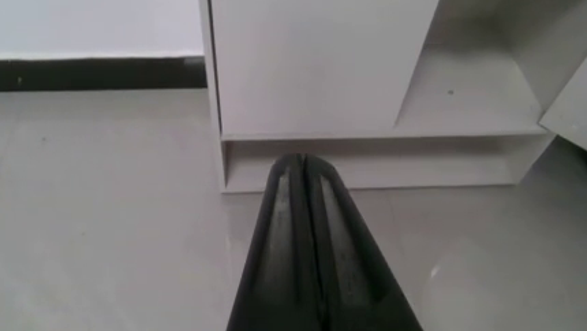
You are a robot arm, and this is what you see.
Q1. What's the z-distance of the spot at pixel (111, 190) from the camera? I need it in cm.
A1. Estimated at 75.8 centimetres.

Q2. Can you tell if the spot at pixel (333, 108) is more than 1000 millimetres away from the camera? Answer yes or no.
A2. No.

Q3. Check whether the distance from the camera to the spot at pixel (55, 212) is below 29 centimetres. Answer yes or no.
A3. No.

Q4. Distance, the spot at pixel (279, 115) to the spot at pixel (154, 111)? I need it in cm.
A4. Around 35.4 centimetres.

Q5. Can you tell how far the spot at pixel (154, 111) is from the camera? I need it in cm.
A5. It's roughly 87.8 centimetres from the lens.

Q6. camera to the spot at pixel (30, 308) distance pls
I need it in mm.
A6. Roughly 623 millimetres.

